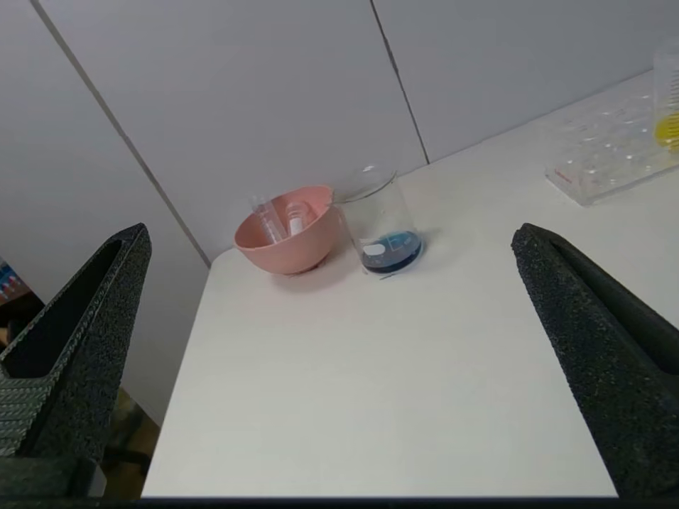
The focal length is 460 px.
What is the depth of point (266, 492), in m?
0.36
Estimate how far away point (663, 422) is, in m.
0.07
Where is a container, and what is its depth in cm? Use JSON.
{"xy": [368, 197], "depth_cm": 47.3}
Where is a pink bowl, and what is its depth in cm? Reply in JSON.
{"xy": [286, 258], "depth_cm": 56.8}
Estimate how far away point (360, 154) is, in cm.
70.7
